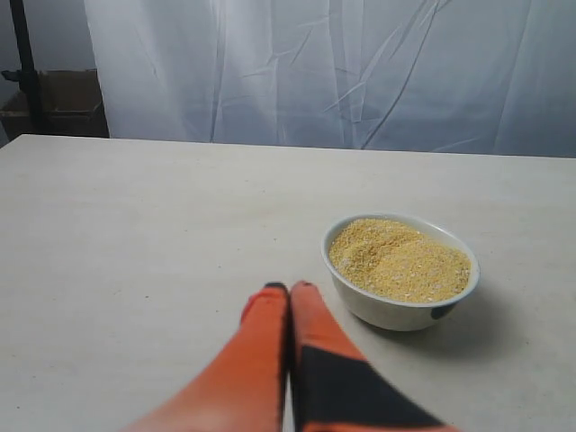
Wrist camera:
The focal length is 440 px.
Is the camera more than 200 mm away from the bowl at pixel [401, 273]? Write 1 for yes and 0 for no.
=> 1
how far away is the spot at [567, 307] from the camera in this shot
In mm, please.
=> Around 391 mm
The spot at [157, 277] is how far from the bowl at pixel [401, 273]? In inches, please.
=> Around 8.7 in
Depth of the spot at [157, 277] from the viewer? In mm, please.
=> Around 412 mm
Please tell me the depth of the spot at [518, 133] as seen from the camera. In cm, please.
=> Around 78.7 cm
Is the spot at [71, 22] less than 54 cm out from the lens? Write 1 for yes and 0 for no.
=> 0
